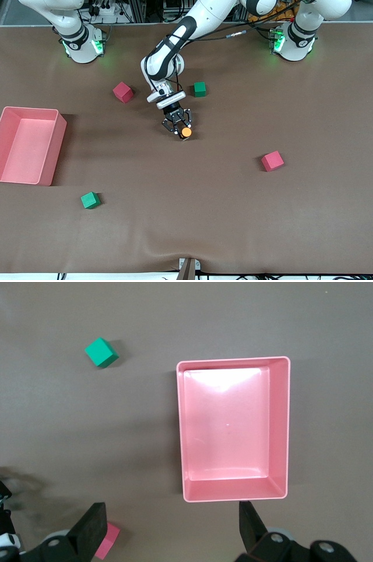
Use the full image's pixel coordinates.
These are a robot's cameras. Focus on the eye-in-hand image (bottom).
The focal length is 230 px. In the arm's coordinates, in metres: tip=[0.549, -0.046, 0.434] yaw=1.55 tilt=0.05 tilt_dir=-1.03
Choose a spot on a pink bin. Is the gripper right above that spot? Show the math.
Pink bin: at (280, 428)
Going straight down, the gripper lands at: (189, 422)
Gap right in the picture: about 0.215 m
Gap up in the picture: about -0.007 m
Picture right, in the arm's axes = (cos(yaw), sin(yaw)) = (cos(1.55), sin(1.55)) = (0.021, 1.000)
Picture up, in the arm's axes = (-sin(yaw), cos(yaw)) = (-1.000, 0.021)
Move = gap right * picture right + gap up * picture up = 0.215 * (0.021, 1.000) + (-0.007) * (-1.000, 0.021) = (0.012, 0.215) m
Target = tip + move = (0.549, -0.046) + (0.012, 0.215) = (0.561, 0.169) m
Distance to move = sqrt(0.012^2 + 0.215^2) = 0.215 m
Lined up (within 0.02 m)? 0.215 >= 0.02, so no
